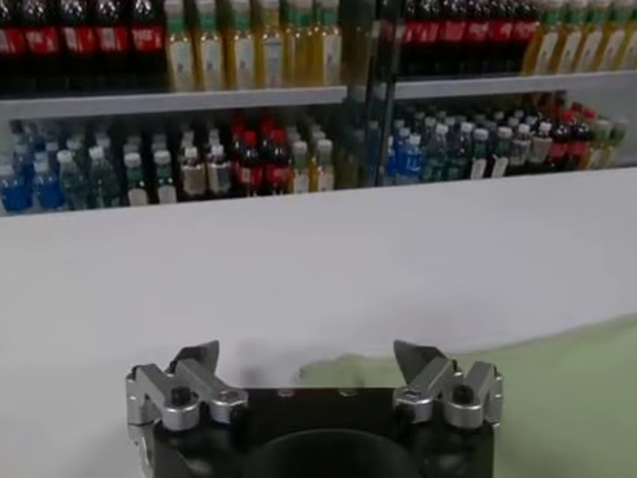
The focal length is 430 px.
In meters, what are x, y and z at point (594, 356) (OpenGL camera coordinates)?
(0.167, -0.071, -0.272)

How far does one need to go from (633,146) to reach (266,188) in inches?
49.23

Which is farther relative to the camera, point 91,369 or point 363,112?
point 363,112

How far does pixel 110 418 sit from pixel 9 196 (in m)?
1.018

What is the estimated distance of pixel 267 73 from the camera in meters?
1.042

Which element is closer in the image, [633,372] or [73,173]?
[633,372]

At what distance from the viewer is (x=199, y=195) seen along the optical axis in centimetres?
112.9

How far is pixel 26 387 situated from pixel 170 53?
912mm

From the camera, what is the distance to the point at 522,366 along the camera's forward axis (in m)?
0.260

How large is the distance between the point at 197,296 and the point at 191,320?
2.3cm

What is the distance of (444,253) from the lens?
0.352m

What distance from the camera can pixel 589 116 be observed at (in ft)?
4.601

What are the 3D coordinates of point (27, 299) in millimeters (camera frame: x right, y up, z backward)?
(-197, -41, -271)

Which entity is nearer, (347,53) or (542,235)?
(542,235)

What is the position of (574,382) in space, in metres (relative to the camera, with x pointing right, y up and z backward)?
(0.144, -0.081, -0.253)

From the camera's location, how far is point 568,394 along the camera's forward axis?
247 millimetres

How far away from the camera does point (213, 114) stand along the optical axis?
1.232 metres

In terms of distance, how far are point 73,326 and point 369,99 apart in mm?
925

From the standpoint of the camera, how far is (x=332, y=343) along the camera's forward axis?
0.860ft

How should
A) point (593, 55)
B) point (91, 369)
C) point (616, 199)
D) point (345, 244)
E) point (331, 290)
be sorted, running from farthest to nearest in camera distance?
point (593, 55) > point (616, 199) > point (345, 244) > point (331, 290) > point (91, 369)

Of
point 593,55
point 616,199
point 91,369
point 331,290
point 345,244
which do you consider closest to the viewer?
point 91,369

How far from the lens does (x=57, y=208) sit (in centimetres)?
102.8

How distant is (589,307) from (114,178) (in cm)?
103.8
